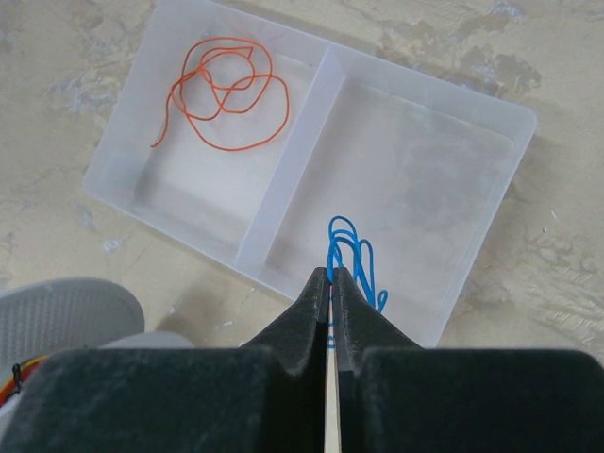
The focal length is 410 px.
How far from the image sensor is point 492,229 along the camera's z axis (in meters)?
0.292

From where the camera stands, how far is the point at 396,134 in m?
0.316

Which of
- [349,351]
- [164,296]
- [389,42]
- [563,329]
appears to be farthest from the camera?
[164,296]

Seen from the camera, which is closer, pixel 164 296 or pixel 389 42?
pixel 389 42

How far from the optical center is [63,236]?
40.7 cm

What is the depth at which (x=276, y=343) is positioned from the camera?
0.264 feet

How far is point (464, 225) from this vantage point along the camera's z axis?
0.974ft

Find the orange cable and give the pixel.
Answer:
[225,90]

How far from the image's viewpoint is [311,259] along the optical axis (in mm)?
330

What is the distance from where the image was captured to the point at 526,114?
240 millimetres

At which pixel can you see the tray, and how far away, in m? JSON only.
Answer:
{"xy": [531, 123], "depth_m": 0.239}

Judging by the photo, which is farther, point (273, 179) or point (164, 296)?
point (164, 296)

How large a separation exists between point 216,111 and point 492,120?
0.726 ft

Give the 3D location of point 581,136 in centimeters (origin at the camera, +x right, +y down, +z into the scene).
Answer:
(20.1, -6.5, 27.8)

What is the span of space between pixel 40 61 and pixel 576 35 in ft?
1.590

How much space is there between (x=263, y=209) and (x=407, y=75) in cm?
13.6

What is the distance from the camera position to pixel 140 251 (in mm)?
380

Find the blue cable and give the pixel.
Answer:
(357, 247)

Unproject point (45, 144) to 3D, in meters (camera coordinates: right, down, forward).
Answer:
(-0.250, -0.080, 0.421)

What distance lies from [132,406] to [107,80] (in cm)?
43.7
